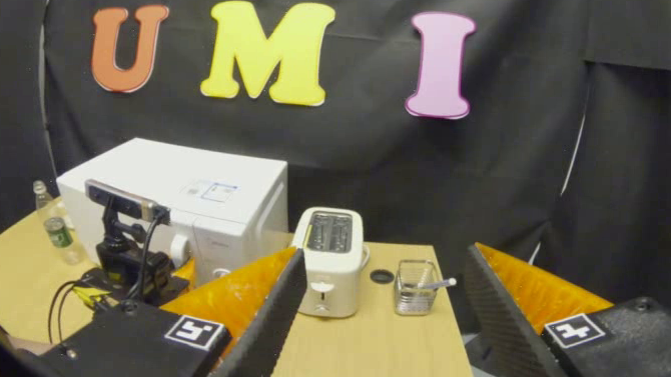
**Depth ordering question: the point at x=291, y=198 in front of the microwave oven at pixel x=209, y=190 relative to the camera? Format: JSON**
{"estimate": false}

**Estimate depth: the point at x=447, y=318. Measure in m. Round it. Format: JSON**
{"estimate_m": 0.56}

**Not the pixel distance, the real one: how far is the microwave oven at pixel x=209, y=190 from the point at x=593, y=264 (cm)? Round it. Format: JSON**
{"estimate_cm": 91}

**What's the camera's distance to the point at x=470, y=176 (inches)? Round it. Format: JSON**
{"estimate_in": 33}

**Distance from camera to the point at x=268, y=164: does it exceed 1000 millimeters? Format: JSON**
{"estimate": false}

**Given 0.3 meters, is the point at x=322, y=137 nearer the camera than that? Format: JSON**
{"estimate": false}

